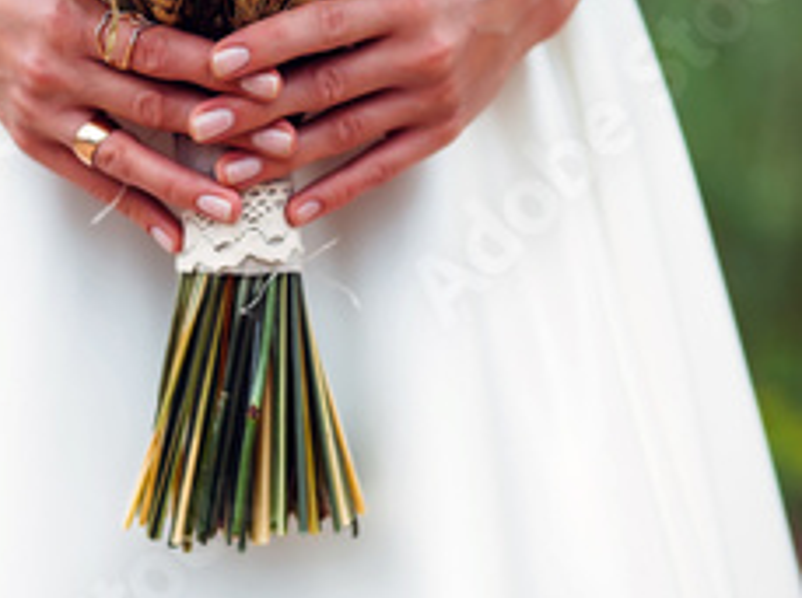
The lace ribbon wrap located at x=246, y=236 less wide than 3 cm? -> No.
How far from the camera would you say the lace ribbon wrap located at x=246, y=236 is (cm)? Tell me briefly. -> About 98.3 cm from the camera.
